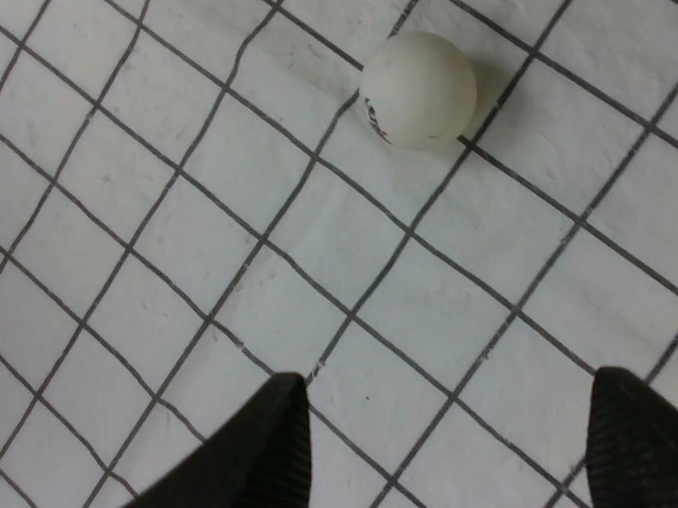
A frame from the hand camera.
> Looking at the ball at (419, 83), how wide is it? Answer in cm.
I'd estimate 3.8 centimetres.
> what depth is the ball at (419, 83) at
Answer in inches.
Roughly 8.9 inches.
